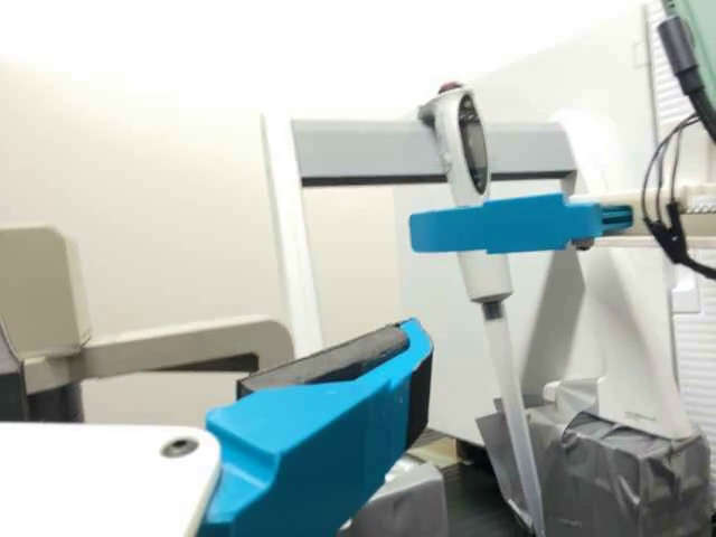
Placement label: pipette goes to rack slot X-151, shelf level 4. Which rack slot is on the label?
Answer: The label gives rack slot X-151.
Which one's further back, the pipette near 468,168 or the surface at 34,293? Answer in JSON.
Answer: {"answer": "pipette near 468,168"}
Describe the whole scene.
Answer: A blue gripper holds a white pipette upright in front of a white frame with a grey bar. Another blue and black gripper part reaches in from the lower left, near a beige arm-like structure. Blocks wrapped in grey tape sit at the bottom, and black cables hang at the right.
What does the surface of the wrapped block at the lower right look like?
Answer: It is covered in shiny, wrinkled grey tape.
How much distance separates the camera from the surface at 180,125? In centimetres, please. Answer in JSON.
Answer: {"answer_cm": 95.3}
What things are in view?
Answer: A pipette, blue gripper parts, a white frame with a grey bar, black cables and objects wrapped in grey tape are in view.
